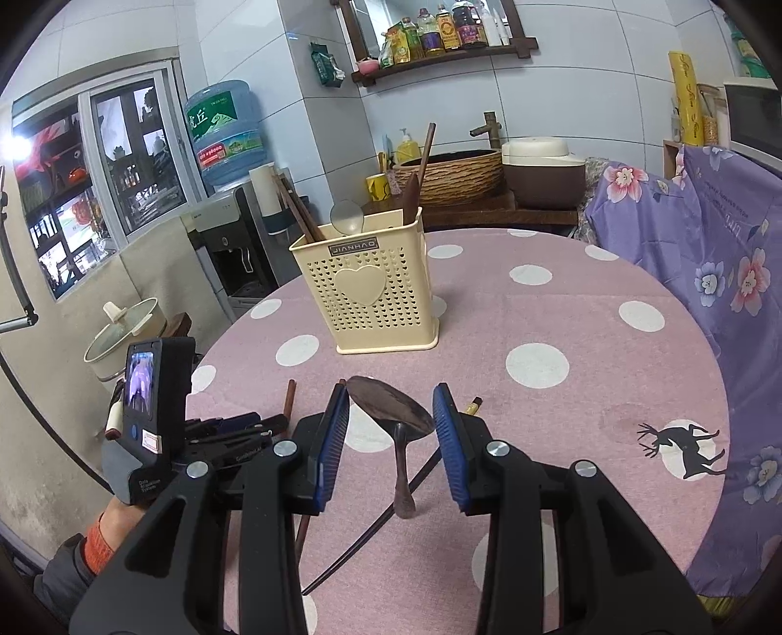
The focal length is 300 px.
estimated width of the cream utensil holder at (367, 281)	136 mm
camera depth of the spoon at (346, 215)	316 mm
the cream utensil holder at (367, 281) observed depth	319 mm
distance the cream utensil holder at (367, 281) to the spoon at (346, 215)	78 mm
